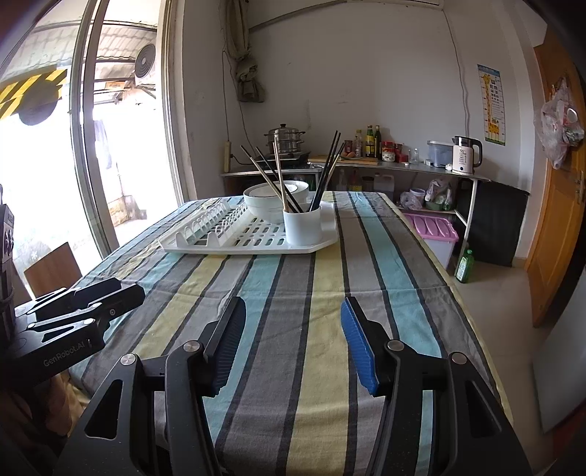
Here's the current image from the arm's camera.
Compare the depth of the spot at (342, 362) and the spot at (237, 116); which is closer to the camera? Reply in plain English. Of the spot at (342, 362) and the spot at (237, 116), nearest the camera position is the spot at (342, 362).
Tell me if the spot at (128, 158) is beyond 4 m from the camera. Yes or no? No.
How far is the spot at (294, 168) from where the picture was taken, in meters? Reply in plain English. The camera depth at the spot at (294, 168) is 1.38 m.
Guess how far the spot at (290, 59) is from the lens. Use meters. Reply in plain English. The estimated depth of the spot at (290, 59) from the camera is 1.39 m.
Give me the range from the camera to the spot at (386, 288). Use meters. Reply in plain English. From the lens, the spot at (386, 288) is about 0.29 m away.
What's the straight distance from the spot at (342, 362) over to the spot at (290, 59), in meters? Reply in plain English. Measured in 3D, the distance from the spot at (342, 362) to the spot at (290, 59) is 2.05 m.
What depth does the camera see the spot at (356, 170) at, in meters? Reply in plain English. The spot at (356, 170) is at a depth of 1.58 m.
